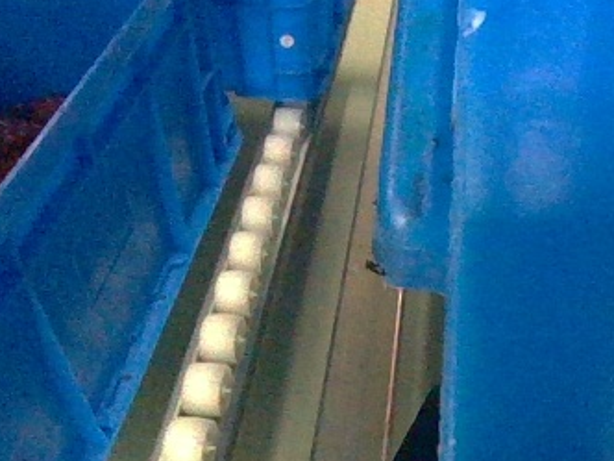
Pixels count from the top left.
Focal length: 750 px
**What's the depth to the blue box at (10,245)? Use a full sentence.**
From the lens, the blue box at (10,245) is about 301 mm away.

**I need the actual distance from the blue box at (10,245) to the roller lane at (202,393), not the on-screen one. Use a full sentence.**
The actual distance between the blue box at (10,245) and the roller lane at (202,393) is close to 164 mm.

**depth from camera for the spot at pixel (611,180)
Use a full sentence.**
The spot at pixel (611,180) appears at a camera distance of 61 mm.

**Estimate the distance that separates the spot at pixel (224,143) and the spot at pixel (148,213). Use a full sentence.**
Going straight from the spot at pixel (224,143) to the spot at pixel (148,213) covers 119 mm.

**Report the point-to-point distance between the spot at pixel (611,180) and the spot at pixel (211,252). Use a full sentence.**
The direct distance between the spot at pixel (611,180) and the spot at pixel (211,252) works out to 495 mm.

